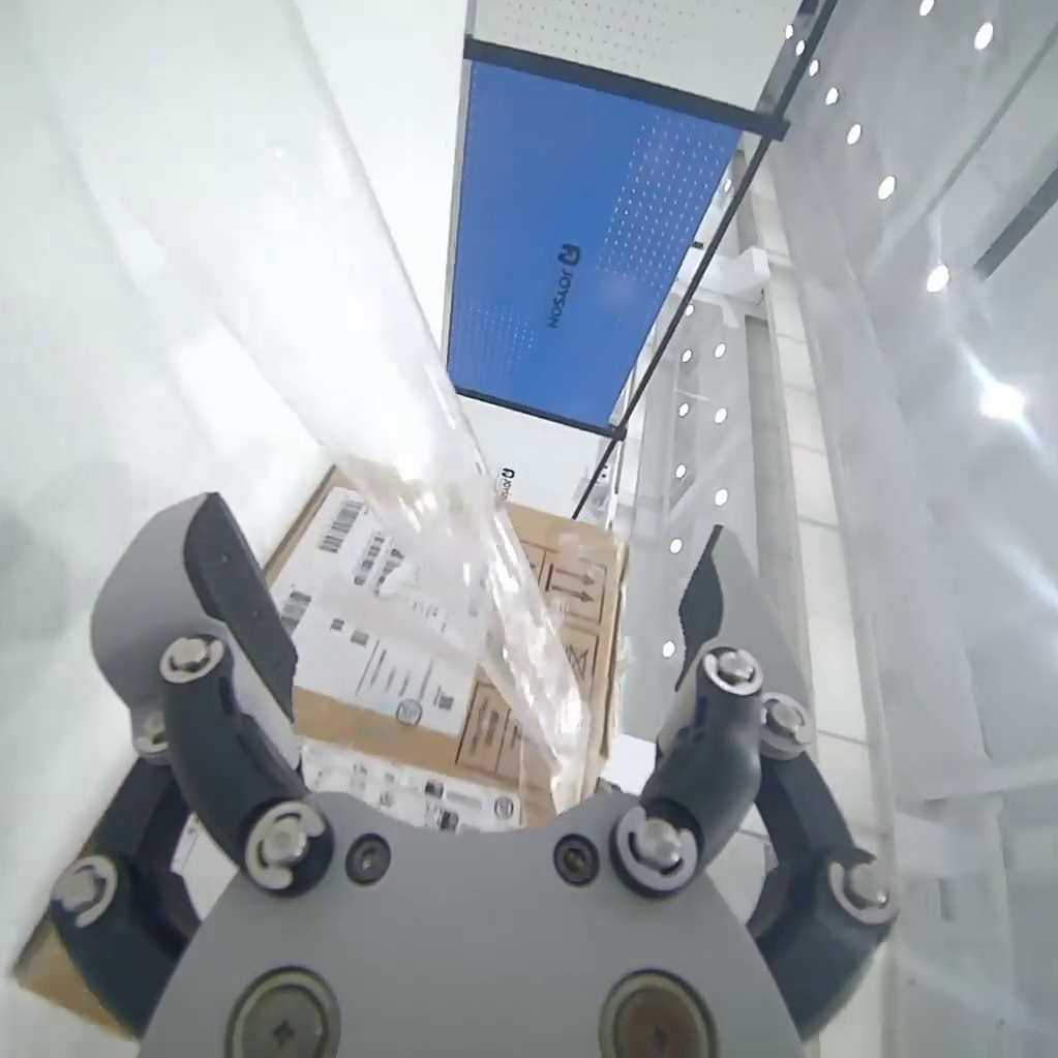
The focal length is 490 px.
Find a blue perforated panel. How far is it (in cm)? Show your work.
Location: (579, 276)
Edges: (517, 409), (607, 93)
Span in pixels = sqrt((607 - 517)**2 + (409 - 93)**2) = 329 px
True span ~ 140.3 cm
Distance = focal length * true span / span in pixels = 490 * 140.3 / 329 = 209.0 cm
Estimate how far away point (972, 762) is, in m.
3.669
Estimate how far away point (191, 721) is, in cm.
7.0
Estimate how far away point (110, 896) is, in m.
0.062
